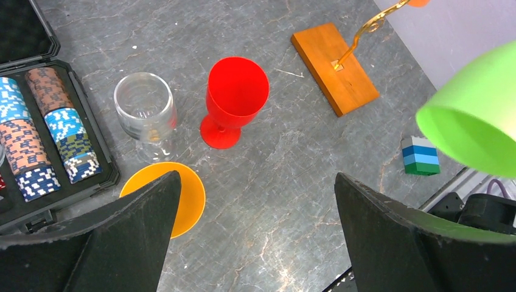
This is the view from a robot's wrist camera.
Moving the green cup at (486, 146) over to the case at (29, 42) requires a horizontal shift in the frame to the left.
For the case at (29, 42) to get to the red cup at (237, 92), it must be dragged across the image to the right.
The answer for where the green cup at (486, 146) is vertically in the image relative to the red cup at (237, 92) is down.
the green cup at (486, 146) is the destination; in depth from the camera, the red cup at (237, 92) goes closer
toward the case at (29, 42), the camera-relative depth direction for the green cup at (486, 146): farther
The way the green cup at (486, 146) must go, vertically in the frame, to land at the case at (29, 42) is up.
